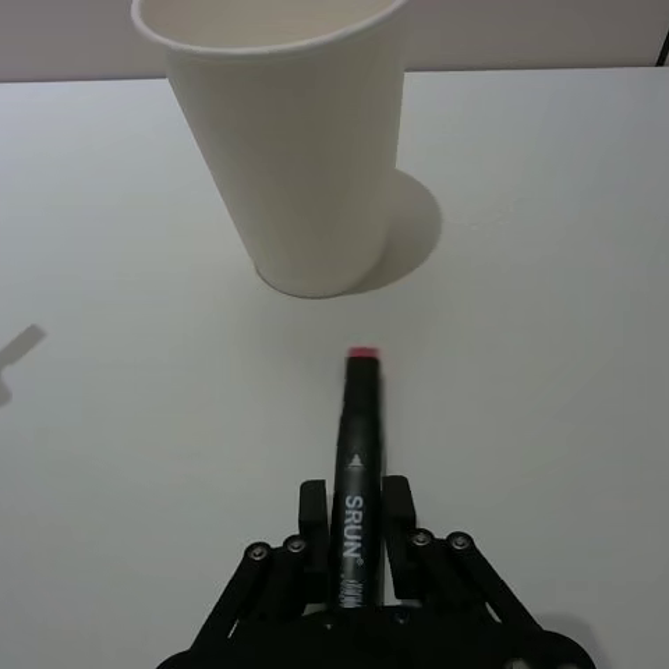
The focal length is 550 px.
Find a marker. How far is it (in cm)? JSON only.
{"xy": [354, 554], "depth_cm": 15.9}
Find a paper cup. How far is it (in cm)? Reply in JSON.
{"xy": [286, 87], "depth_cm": 14.6}
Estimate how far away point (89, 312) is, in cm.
24.7
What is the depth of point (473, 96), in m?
0.320
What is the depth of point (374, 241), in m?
0.227
